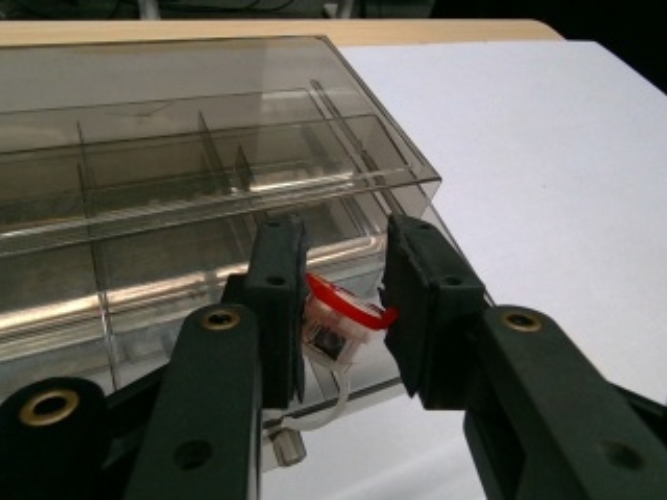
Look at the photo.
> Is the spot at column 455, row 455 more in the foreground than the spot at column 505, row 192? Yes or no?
yes
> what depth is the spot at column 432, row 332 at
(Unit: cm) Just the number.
8.2
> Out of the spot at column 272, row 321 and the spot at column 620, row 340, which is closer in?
spot at column 272, row 321
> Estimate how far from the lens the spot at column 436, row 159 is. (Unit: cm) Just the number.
39.0
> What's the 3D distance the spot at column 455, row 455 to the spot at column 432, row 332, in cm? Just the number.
18.8
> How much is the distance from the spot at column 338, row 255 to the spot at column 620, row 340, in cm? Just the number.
21.5
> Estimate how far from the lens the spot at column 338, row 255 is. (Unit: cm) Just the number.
23.4
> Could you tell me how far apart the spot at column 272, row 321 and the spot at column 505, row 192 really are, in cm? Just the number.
34.5
